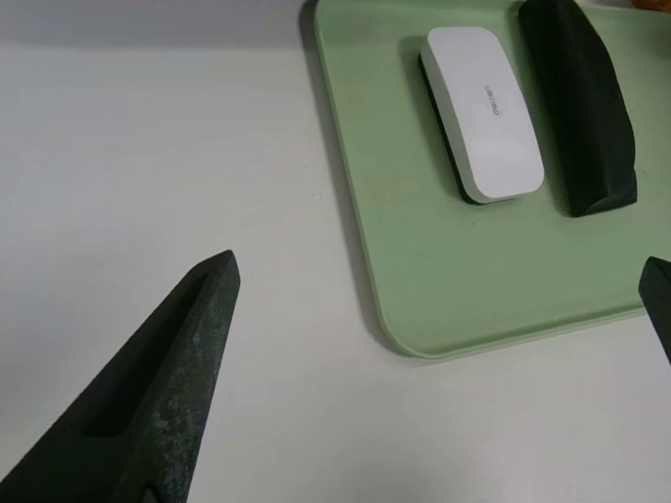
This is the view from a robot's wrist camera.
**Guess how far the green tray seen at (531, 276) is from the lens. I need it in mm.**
389 mm

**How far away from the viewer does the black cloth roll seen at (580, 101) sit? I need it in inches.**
15.8 in

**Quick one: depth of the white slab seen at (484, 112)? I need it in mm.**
366 mm

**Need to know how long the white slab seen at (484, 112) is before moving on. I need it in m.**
0.129 m

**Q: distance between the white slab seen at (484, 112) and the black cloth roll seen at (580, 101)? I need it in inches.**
3.4 in

